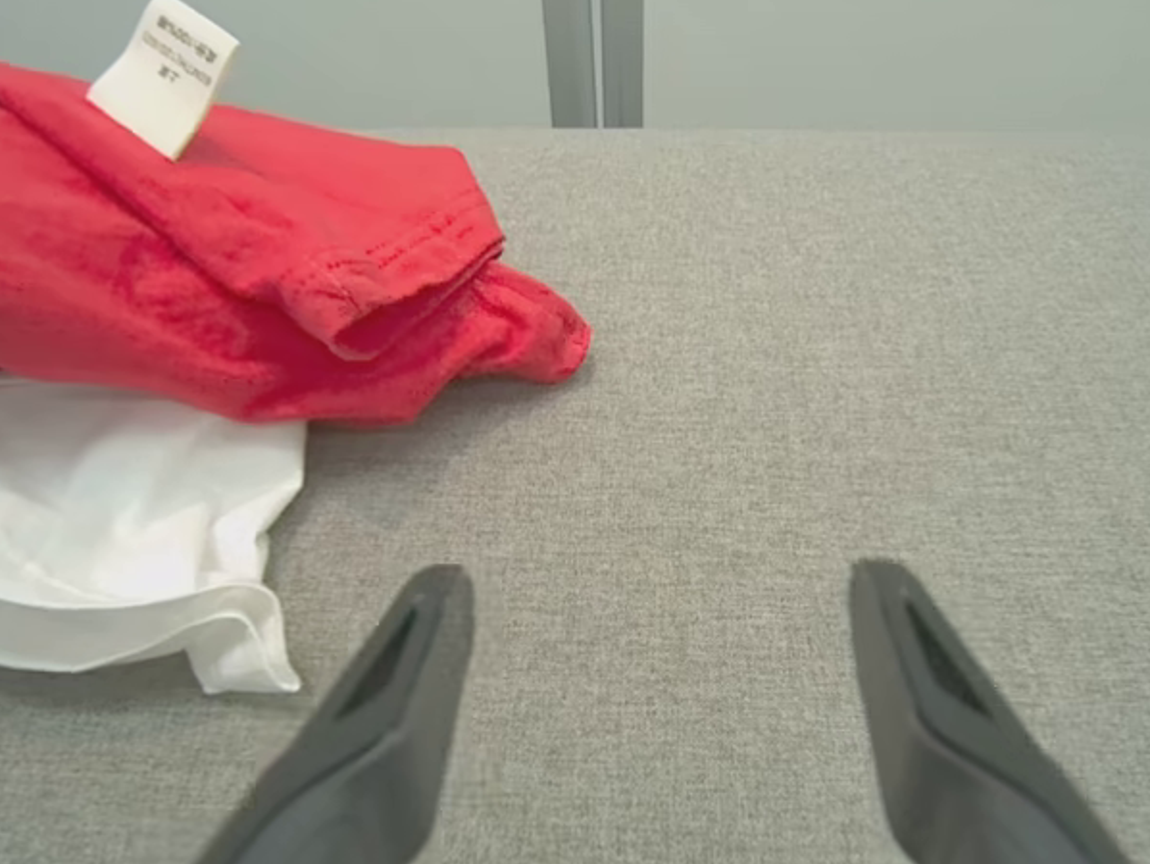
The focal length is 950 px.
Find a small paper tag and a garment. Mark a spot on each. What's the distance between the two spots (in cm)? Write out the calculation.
Small paper tag: pixel (158, 87), depth: about 21.8 cm
Garment: pixel (56, 510), depth: about 21.1 cm
Difference in the image plane: about 10.0 cm
Depth difference = 21.8 - 21.1 = 0.7 cm
Straight-line distance = sqrt(difference in the image plane^2 + depth difference^2) = sqrt(10.0^2 + 0.7^2) = 10.0 cm
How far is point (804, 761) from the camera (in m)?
0.207
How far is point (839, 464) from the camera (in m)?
0.266
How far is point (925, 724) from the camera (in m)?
0.081
